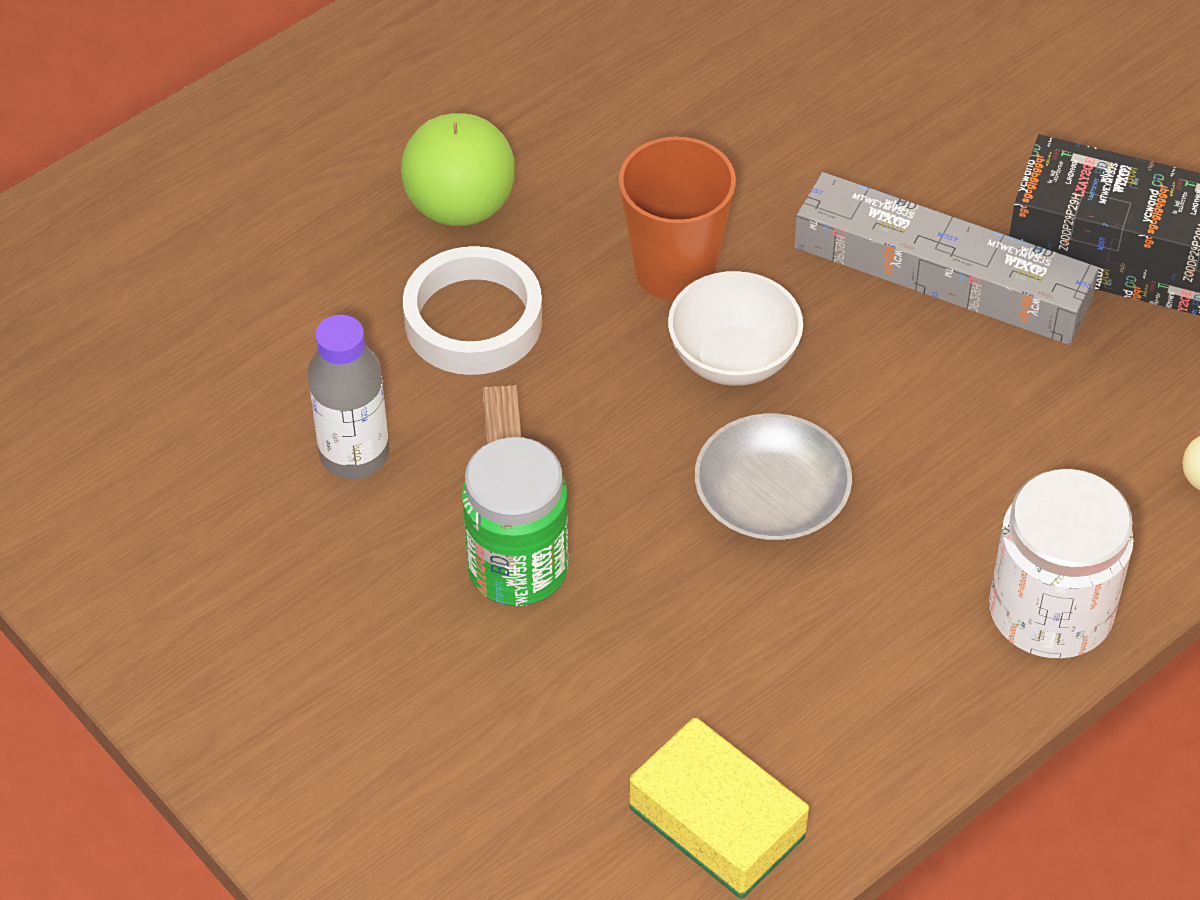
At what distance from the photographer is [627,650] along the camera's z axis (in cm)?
177.8

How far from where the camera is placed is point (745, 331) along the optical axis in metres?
1.93

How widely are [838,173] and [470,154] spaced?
27.4 cm

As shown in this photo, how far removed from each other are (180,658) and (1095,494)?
58.1 cm

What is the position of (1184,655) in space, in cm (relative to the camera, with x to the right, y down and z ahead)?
(59.9, 21.0, 287.5)

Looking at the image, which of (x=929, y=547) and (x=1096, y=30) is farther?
(x=1096, y=30)

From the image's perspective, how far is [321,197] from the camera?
201.3cm

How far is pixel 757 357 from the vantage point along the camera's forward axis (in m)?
1.92

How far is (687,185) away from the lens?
76.52 inches

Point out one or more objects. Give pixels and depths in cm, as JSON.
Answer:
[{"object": "jar", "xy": [1061, 563], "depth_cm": 169.2}, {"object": "bowl", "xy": [735, 327], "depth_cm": 193.3}]

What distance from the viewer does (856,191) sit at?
196.5 centimetres

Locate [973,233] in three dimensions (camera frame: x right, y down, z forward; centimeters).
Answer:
(25.8, -15.0, 194.1)

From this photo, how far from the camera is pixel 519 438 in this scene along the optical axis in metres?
1.75

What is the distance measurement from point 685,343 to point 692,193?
11.1 cm

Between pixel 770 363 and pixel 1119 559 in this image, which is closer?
pixel 1119 559

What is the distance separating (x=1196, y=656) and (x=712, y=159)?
1.17 metres

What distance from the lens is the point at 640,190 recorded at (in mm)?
1934

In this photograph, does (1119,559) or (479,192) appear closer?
(1119,559)
